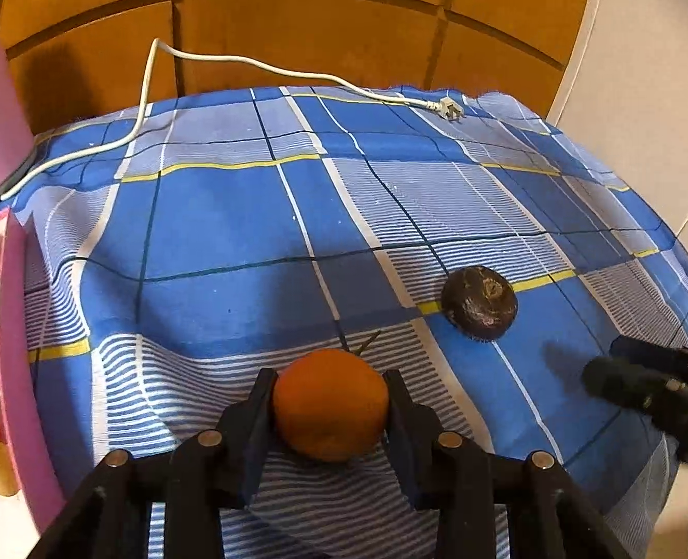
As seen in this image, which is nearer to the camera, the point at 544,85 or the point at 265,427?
the point at 265,427

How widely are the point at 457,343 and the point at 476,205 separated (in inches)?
5.66

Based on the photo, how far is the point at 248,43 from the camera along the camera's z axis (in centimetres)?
32.8

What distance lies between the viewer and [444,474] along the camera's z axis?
6.6cm

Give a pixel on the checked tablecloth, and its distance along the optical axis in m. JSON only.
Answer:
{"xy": [226, 222], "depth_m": 0.184}

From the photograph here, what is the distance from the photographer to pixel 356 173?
0.243 metres

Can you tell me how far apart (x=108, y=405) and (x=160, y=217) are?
4.88 inches

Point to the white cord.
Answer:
(278, 68)

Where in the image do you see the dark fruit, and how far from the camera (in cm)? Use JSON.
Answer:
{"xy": [480, 302], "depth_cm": 14.7}

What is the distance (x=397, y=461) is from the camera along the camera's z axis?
0.083 meters

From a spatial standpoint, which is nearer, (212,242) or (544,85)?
(212,242)

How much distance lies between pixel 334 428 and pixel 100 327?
101mm

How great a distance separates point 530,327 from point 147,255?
22.7 centimetres

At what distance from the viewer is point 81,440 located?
0.275 feet

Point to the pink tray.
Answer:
(21, 357)

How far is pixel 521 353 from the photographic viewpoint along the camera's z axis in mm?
154

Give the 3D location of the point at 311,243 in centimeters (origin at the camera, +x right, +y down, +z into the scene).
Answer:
(-1.9, -2.1, 18.5)

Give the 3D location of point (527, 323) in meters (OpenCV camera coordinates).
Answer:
(0.112, 0.025, 0.170)

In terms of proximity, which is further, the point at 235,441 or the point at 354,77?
the point at 354,77

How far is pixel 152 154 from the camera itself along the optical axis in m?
0.222

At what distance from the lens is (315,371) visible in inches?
3.83
